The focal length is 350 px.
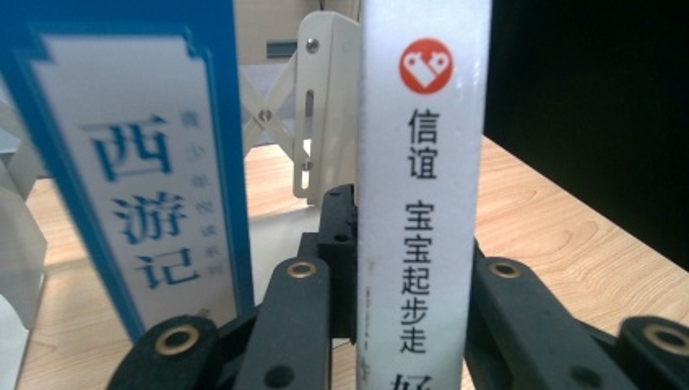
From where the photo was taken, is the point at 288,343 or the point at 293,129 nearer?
the point at 288,343

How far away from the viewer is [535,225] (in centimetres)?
34.9

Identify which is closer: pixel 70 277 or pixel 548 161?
pixel 70 277

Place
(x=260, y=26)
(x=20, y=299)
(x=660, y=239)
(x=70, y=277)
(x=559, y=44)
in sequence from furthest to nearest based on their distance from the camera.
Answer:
(x=260, y=26)
(x=559, y=44)
(x=660, y=239)
(x=70, y=277)
(x=20, y=299)

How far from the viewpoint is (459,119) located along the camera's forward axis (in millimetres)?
58

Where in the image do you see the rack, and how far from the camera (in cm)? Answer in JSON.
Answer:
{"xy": [325, 106], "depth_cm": 27.4}

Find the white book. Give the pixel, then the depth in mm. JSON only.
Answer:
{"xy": [418, 195], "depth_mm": 61}

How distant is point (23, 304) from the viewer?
0.205m

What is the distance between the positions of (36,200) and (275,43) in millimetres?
1248

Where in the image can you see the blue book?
(134, 171)

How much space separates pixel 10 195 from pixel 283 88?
180mm

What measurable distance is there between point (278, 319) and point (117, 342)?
0.213m

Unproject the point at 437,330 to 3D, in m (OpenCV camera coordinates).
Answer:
(0.018, 0.026, 0.067)

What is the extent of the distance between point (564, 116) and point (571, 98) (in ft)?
0.167

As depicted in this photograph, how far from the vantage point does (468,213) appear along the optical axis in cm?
6.1

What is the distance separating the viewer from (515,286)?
0.069 m

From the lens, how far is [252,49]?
4.484ft

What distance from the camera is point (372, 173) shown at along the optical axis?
0.060 metres

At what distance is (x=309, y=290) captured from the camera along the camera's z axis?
0.225 feet

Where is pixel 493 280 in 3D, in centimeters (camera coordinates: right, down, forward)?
(3.0, 1.7, 7.1)
